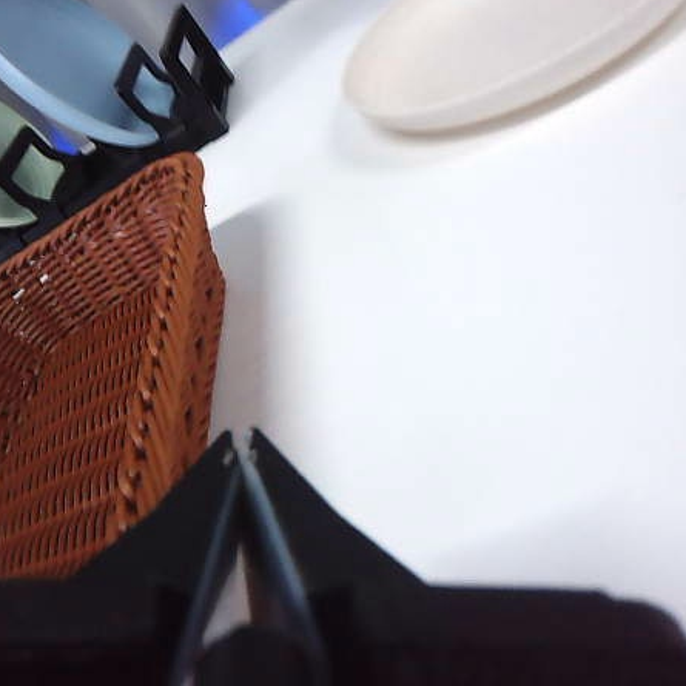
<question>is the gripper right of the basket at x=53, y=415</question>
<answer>yes</answer>
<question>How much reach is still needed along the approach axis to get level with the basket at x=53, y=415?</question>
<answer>23.6 cm</answer>
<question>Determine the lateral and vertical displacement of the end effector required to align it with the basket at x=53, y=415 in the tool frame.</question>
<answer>10.5 cm left; 12.1 cm down</answer>
